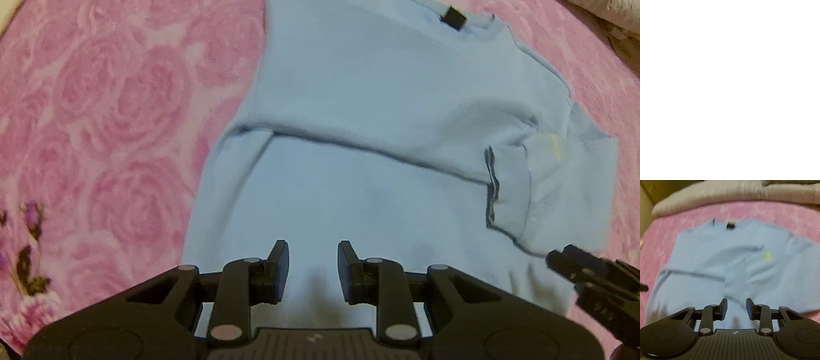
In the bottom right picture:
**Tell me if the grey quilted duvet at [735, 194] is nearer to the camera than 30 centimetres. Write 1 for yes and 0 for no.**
0

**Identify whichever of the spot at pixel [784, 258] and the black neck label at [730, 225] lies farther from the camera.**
the black neck label at [730, 225]

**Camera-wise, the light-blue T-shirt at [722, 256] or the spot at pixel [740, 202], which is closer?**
the light-blue T-shirt at [722, 256]

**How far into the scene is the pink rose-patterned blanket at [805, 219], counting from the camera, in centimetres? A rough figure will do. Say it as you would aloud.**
thirty-two centimetres

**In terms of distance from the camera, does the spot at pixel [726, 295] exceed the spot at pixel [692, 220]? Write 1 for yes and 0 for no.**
0

